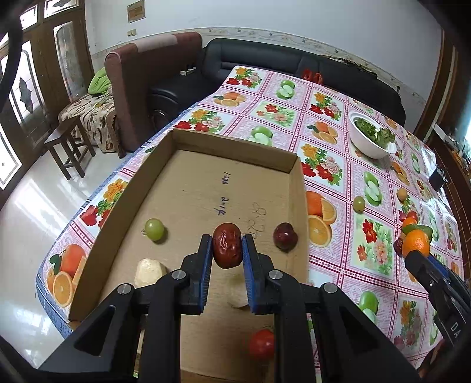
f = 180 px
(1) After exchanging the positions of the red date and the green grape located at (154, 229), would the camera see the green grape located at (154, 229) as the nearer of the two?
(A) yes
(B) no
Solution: A
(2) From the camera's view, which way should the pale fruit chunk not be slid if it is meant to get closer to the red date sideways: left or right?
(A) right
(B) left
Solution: B
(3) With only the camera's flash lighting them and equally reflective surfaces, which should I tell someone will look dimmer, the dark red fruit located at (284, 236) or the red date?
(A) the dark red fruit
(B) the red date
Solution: A
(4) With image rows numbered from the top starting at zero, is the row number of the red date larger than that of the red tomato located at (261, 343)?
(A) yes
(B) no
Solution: B
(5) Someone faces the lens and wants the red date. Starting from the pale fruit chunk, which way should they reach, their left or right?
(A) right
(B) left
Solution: B
